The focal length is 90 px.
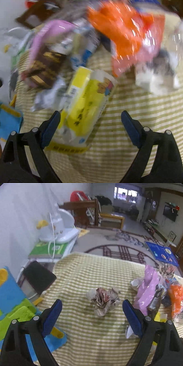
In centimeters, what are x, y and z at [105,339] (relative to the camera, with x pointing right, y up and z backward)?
(3.3, -15.4, -16.3)

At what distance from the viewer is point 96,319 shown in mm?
194

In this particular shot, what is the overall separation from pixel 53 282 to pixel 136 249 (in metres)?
0.412

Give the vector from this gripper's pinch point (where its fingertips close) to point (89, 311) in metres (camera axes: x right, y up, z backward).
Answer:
(-0.007, -0.053, -0.078)

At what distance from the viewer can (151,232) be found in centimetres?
242.1

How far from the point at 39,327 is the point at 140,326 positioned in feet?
0.301

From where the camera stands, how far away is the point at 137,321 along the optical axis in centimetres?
6.5

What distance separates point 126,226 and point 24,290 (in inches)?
135.29

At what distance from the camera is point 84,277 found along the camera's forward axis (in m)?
0.269

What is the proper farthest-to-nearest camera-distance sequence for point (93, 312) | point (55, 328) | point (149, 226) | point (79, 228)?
point (149, 226) > point (79, 228) > point (93, 312) > point (55, 328)

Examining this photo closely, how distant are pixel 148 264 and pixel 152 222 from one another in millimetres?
3651

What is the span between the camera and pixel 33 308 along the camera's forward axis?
0.358 ft

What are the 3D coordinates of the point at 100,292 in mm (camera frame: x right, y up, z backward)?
(20, -40, -187)

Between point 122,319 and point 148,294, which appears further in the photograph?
point 122,319

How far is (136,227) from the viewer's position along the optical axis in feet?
8.951

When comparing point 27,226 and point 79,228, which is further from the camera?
point 79,228

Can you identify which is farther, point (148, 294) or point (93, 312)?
point (93, 312)

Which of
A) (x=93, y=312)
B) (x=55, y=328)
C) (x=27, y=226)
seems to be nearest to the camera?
(x=55, y=328)

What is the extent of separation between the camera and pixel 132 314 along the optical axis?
77 mm

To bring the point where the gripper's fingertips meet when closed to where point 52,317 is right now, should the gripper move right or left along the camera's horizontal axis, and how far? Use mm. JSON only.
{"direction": "left", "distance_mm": 43}

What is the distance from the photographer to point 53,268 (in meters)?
0.279

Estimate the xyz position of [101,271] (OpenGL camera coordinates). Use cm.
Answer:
(3.5, 1.1, -29.0)

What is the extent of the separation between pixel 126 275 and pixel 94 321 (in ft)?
0.610

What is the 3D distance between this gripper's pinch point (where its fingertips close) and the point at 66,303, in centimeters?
11.3

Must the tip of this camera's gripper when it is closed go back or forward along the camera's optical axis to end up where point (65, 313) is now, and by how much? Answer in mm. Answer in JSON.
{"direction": "forward", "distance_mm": 67}

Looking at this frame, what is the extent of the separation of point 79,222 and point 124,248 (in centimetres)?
54.1

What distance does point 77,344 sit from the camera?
0.151 meters
